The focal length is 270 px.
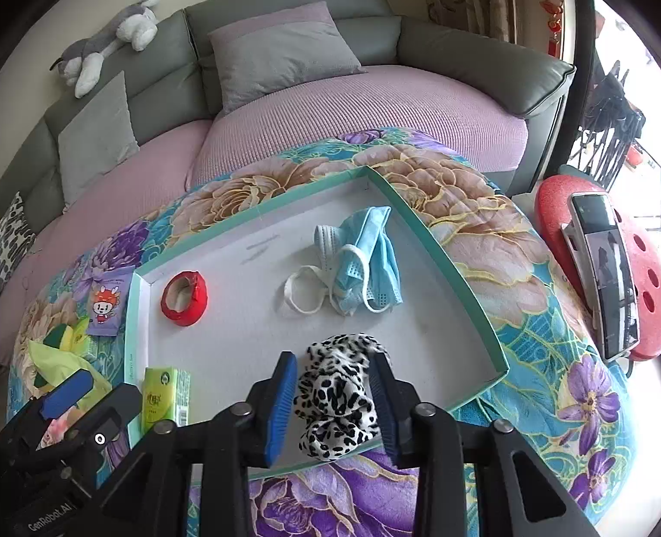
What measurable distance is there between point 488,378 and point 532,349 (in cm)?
4.5

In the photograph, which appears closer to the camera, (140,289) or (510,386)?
(510,386)

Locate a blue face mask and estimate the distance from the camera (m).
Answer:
(364, 262), 0.180 m

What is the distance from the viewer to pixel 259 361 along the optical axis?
193mm

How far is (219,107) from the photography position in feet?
2.459

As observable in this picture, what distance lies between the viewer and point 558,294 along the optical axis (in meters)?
0.165

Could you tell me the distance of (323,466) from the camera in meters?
0.144

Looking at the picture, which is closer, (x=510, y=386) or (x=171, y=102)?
(x=510, y=386)

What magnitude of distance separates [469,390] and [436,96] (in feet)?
1.896

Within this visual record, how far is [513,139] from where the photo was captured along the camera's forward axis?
0.477 m

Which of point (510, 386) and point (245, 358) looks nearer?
point (510, 386)

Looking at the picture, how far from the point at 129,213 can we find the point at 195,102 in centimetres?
57.0

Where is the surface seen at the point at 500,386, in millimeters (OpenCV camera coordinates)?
(120, 80, 145)

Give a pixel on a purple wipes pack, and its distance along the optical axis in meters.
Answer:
[105,307], 0.238 meters

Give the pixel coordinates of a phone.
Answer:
(606, 274)

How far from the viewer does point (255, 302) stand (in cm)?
22.4

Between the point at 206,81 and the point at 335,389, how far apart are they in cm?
100.9

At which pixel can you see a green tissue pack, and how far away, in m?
[166, 400], 0.161 m

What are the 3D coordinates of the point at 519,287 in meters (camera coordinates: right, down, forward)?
(0.150, 0.012, 0.172)

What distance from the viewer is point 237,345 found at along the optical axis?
20.4cm

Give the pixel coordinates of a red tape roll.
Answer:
(184, 298)

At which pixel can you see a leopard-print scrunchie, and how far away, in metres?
[336,400], 0.134 metres

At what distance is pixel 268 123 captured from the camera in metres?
0.468
